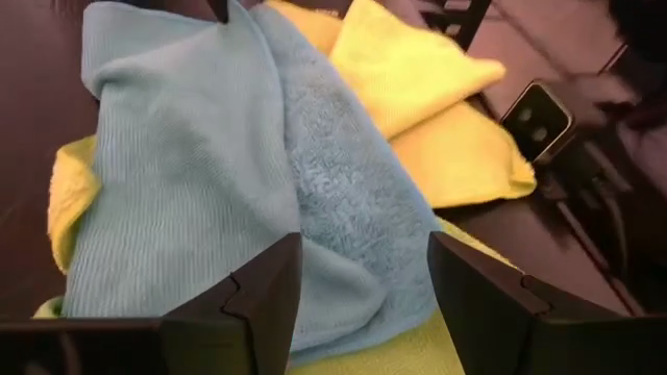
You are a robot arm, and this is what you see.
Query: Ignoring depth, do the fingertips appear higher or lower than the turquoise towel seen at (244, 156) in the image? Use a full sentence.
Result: The fingertips are lower in the image.
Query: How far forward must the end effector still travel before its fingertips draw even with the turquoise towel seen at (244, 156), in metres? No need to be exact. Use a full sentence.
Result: Measured along the approach axis, the fingertips are short of the turquoise towel seen at (244, 156) by 0.08 m.
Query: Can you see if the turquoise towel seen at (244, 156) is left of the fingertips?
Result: Yes.
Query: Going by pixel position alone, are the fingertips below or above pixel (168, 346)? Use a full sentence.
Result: The fingertips appear above pixel (168, 346) in the camera image.
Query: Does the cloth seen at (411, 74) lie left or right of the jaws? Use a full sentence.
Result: Aligning the TCP with the cloth seen at (411, 74) requires a shift to the right.
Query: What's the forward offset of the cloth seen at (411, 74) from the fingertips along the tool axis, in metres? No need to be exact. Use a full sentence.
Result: Along the tool axis, the cloth seen at (411, 74) sits beyond the tool tip by 0.19 m.
